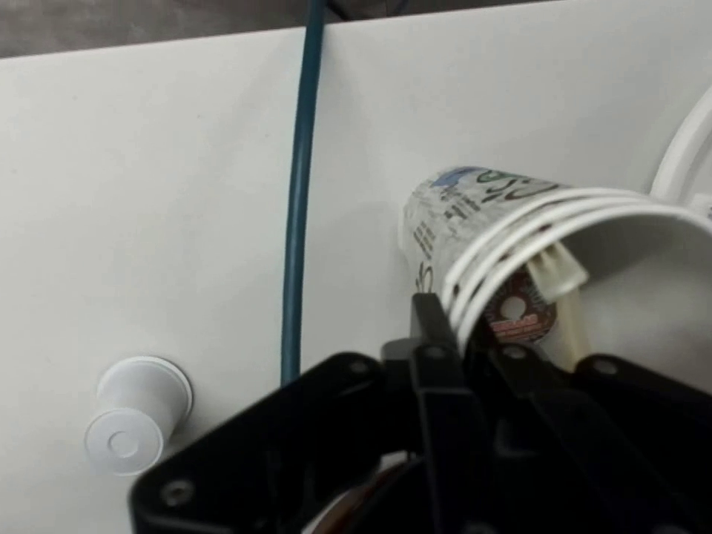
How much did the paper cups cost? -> Can't tell from the photo.
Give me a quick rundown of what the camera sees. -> A white tabletop with a stack of printed paper cups on its side, holding a round dark red lid and some pale pieces. A small white pod-like cup lies to the left of a blue-green cable, and a black gripper covers the bottom. Part of a round white rim shows at the right edge.
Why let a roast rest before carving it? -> Resting lets the juices settle so less runs out when you slice it.
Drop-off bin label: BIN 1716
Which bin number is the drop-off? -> Bin 1716
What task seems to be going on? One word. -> Tidying
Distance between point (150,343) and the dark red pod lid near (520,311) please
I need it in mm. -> 194
